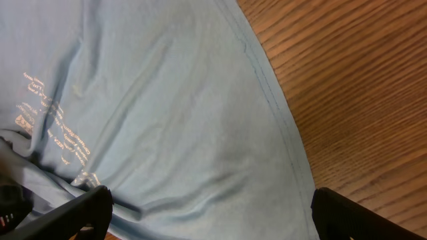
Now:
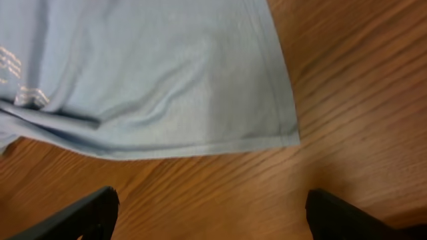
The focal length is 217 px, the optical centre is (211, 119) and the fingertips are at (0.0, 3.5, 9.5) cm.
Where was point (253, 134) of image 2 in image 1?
out of view
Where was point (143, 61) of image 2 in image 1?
[192, 167]
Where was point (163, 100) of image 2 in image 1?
[203, 201]
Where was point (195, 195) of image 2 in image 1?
out of view
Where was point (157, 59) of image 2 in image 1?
[204, 168]
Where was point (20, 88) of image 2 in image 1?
[82, 173]
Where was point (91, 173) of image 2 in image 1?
out of view
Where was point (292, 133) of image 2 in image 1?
out of view
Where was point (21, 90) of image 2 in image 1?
[82, 174]
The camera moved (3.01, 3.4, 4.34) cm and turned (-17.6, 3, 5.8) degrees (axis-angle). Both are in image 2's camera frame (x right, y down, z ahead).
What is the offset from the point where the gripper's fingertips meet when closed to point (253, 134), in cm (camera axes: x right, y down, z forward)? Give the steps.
In image 1: out of view, so can't triangulate
Estimated depth ≈ 20.5 cm
Right of the camera = (x - centre x) × depth / focal length = (253 - 211) × 20.5 / 217 = 4.0 cm
Down from the camera = (y - centre y) × depth / focal length = (134 - 119) × 20.5 / 217 = 1.4 cm
Offset = (right, down, depth) - fingertips = (4.0, 1.4, 20.5) - (0.0, 3.5, 9.5) = (4.0, -2.1, 11.0) cm
Would closing now pinch that exact spot? no
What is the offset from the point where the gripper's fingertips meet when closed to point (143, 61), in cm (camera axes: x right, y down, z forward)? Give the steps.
In image 1: (192, 167)
Lens distortion: small
Corrected for the turn = (192, 167) rotated by (17.6, -3, -5.8) degrees = (182, 102)
Shift in y = 102 - 61 = 41 px
Pixels from centre = 102 - 119 = -17 px
Depth = (focal length × move down - pixels from centre × move ahead) / shift = (217 × 3.4 - (-17) × 4.34) / 41 = (737.8 - (-73.78)) / 41 = 811.58 / 41 = 19.8 cm
Right of the camera = (x - centre x) × depth / focal length = (143 - 211) × 19.8 / 217 = -6.2 cm
Down from the camera = (y - centre y) × depth / focal length = (61 - 119) × 19.8 / 217 = -5.3 cm
Offset = (right, down, depth) - fingertips = (-6.2, -5.3, 19.8) - (0.0, 3.5, 9.5) = (-6.2, -8.8, 10.3) cm
Would closing now pinch that exact spot? no
